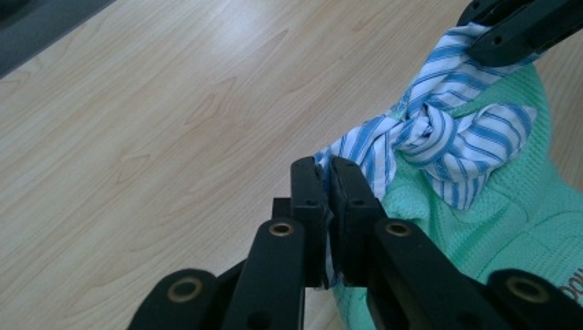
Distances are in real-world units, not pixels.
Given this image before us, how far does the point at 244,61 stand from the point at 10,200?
0.711 ft

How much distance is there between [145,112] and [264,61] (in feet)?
0.372

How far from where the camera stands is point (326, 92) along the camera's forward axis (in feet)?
0.816

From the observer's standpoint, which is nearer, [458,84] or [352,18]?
[458,84]

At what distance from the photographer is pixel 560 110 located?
0.224 m

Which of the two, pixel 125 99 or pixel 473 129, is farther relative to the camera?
pixel 125 99

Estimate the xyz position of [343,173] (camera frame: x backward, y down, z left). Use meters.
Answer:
(-0.087, 0.003, -0.015)

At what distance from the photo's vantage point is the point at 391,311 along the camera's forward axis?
0.063 m

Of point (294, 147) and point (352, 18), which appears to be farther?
point (352, 18)

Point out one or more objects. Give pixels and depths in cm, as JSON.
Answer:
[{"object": "knot", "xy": [429, 129], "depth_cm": 12.6}, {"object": "striped cloth", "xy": [356, 156], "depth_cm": 9.8}]

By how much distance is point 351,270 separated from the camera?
0.077 m

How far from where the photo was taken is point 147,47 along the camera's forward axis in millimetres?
289

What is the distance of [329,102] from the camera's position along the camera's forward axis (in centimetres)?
24.5

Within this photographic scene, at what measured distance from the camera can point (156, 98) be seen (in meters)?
0.261

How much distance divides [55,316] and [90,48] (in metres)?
0.242

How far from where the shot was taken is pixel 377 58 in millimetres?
260

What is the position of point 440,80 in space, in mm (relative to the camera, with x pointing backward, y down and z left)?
(-116, -33, -58)

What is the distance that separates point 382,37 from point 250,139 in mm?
153
